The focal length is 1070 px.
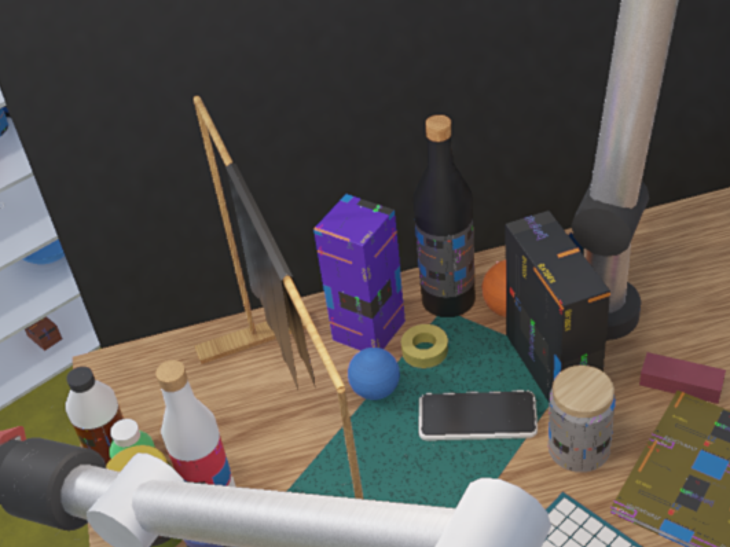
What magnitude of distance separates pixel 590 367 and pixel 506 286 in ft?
0.61

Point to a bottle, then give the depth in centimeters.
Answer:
[92,411], 126.4 centimeters

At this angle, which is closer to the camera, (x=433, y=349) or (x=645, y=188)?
(x=645, y=188)

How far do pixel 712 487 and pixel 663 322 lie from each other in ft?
0.90

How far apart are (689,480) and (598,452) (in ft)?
0.36

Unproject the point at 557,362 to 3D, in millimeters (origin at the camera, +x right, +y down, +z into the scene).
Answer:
(229, 106, 1271)

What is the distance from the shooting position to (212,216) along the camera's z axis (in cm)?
178.1

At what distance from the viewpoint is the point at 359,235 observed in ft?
4.30

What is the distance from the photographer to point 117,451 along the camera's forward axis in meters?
1.25

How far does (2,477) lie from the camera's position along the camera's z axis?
982mm

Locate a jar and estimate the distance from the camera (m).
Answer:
[580, 418], 1.201 m

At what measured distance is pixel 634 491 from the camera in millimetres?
1231

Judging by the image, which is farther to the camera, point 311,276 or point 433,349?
point 311,276

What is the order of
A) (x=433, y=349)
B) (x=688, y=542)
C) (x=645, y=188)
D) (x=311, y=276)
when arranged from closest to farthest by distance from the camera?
(x=688, y=542) < (x=645, y=188) < (x=433, y=349) < (x=311, y=276)

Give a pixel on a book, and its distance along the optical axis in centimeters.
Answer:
(699, 476), 123.7 centimeters

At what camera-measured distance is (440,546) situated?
66.3 centimetres

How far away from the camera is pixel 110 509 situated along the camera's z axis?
90.9cm

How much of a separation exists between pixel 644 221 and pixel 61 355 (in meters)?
1.55

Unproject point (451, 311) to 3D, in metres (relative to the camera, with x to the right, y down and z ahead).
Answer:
(0.119, 0.052, 1.467)

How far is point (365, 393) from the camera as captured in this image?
1349 millimetres
